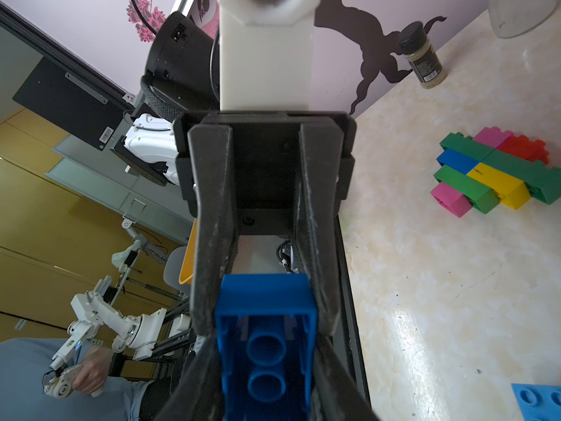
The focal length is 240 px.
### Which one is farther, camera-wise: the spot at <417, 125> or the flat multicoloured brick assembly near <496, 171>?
The spot at <417, 125>

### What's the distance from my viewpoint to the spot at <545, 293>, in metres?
0.23 metres

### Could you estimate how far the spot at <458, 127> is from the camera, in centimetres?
38 centimetres

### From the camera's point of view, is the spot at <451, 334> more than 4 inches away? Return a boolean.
True

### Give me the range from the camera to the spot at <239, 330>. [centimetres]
9 centimetres

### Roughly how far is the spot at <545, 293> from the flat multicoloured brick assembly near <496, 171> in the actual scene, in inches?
5 inches

